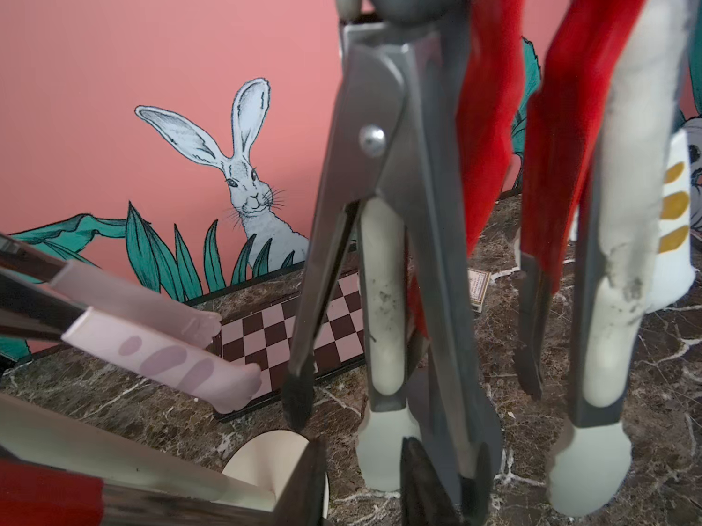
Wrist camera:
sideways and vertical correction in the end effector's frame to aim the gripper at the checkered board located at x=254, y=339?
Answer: Move 15.9 cm left and 20.7 cm down.
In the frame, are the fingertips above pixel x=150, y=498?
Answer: Yes.
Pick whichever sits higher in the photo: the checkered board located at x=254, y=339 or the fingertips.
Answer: In the photo, the checkered board located at x=254, y=339 appears higher than the fingertips.
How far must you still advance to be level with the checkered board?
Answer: Around 30.5 cm to go.
